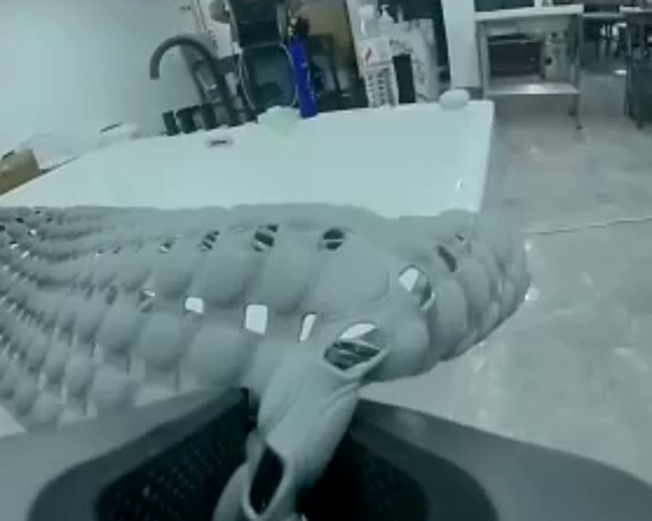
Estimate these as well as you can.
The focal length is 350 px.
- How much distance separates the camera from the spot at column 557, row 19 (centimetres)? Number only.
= 176.5
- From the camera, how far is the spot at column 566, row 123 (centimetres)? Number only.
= 216.8
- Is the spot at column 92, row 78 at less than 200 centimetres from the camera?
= nope
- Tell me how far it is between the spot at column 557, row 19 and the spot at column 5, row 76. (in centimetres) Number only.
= 457.5
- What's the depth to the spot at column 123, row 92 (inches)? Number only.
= 133.9
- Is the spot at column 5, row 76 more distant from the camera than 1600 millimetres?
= yep
